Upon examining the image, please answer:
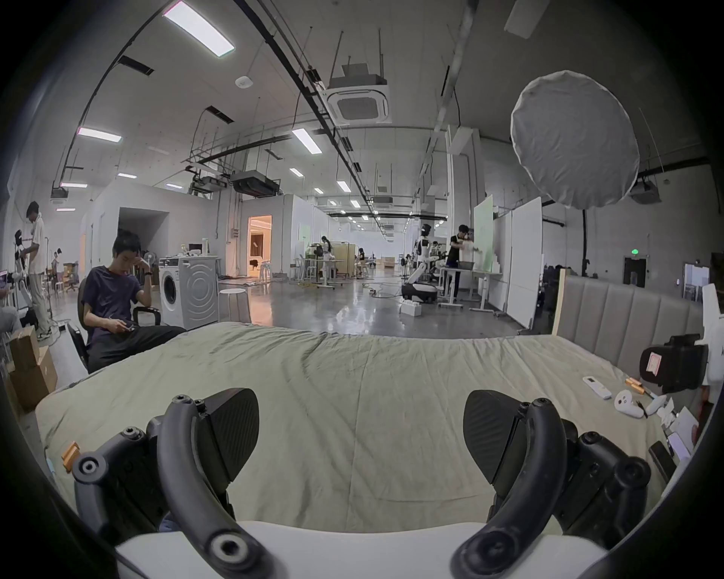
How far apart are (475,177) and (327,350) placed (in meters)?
6.48

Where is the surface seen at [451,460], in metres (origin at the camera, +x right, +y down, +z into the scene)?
(0.172, 0.326, 0.305)

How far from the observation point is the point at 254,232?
6.94 metres

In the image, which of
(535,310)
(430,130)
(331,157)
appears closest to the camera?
(535,310)

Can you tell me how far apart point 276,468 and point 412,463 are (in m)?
0.25

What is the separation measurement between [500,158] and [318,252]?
667.9cm

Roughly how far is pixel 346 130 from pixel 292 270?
4882mm

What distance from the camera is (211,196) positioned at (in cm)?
596.0

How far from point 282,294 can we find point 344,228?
370.8 centimetres

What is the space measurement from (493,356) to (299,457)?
2.568 ft

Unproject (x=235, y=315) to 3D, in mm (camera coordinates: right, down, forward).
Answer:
(-1438, 280, 2153)

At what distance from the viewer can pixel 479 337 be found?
2255 mm

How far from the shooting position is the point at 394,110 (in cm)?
439.4

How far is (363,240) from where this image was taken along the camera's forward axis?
7.21 meters

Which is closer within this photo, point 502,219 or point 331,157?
point 502,219

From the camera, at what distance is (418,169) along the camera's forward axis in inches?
259.21

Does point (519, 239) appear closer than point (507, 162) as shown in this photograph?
Yes

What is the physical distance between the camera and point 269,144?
17.884 feet

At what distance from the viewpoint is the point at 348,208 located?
7.45 metres

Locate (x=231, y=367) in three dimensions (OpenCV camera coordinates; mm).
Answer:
(-433, 256, 600)

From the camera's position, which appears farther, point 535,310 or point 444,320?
point 444,320

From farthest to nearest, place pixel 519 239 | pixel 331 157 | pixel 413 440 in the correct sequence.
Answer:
pixel 331 157 → pixel 519 239 → pixel 413 440

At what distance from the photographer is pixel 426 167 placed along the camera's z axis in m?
6.11
